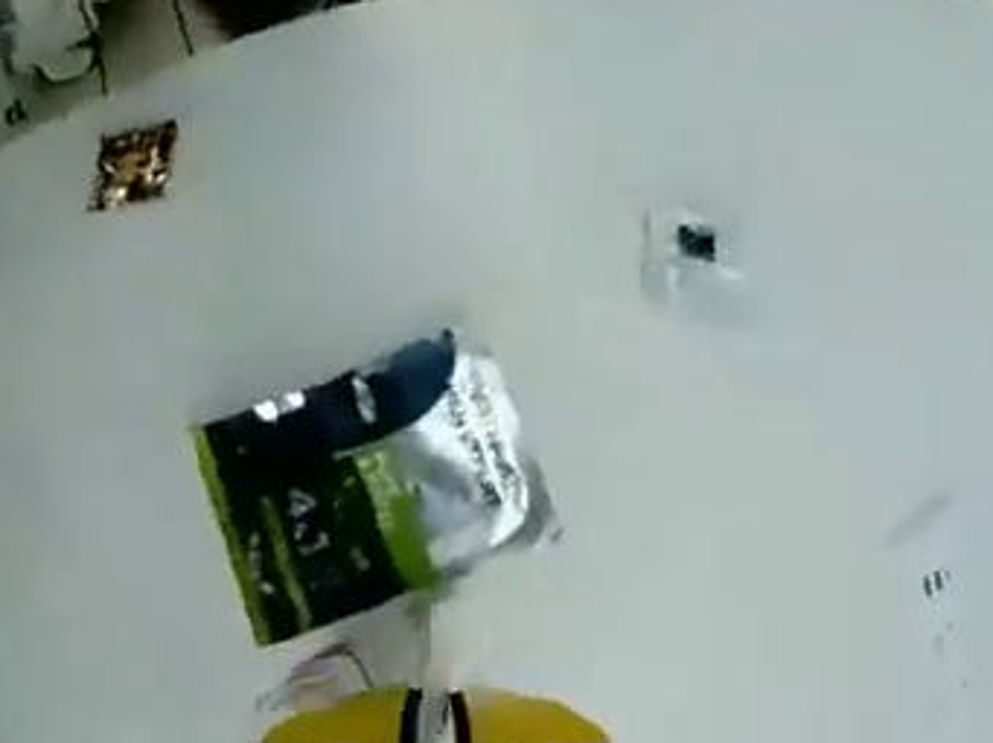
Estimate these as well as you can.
the green packet located at [362, 488] est. width (millimeters) = 110
the green packet located at [362, 488] z distance from camera (millimeters) = 293
the green packet located at [362, 488] size along longest axis (millimeters) = 157
